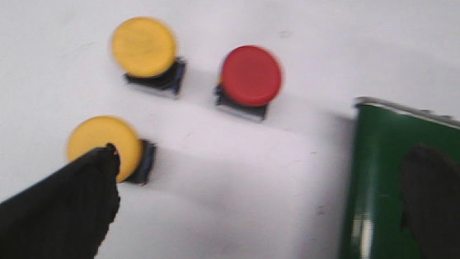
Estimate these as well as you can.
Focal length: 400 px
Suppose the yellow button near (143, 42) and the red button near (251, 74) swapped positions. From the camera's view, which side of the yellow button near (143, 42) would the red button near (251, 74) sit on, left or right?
left
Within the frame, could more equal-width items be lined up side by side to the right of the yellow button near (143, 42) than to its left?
yes
